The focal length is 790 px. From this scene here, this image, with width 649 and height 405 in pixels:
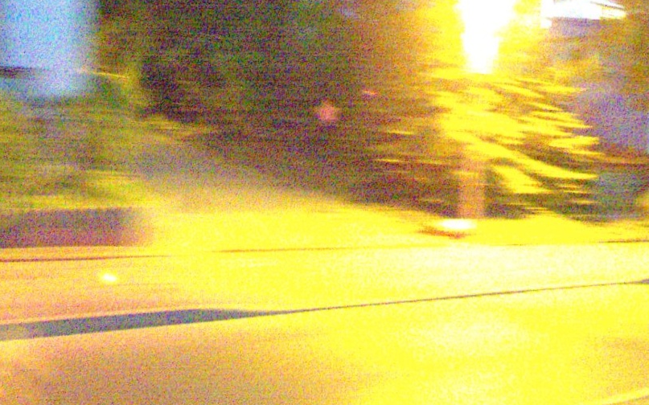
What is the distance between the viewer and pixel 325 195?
56.4ft

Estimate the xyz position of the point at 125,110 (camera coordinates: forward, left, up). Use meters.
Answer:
(13.54, 3.48, 1.55)

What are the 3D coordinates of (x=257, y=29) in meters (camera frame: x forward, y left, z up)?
(21.72, 1.88, 4.61)

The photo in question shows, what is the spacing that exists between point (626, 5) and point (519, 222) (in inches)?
211

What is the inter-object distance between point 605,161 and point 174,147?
38.4ft

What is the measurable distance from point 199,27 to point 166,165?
6.58 m

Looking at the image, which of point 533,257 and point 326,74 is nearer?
point 533,257

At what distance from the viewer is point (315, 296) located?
9190 mm

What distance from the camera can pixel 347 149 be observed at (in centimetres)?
1814

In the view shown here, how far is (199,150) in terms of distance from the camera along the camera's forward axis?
2278cm

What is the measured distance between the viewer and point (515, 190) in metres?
15.7

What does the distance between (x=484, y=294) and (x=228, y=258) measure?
3385mm

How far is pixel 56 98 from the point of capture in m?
11.0

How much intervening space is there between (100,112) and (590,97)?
83.4ft

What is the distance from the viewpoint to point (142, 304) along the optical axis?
761 cm

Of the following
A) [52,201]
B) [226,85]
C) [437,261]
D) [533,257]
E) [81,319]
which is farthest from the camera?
[226,85]

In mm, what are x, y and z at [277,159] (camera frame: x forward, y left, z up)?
(20413, 1239, 1071)

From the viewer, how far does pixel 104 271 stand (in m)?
9.25

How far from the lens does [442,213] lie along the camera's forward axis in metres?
15.2

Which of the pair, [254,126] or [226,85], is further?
[226,85]

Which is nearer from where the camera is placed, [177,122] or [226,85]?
[226,85]

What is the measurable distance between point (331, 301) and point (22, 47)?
6.33 meters

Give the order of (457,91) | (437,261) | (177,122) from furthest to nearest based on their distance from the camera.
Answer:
(177,122)
(457,91)
(437,261)
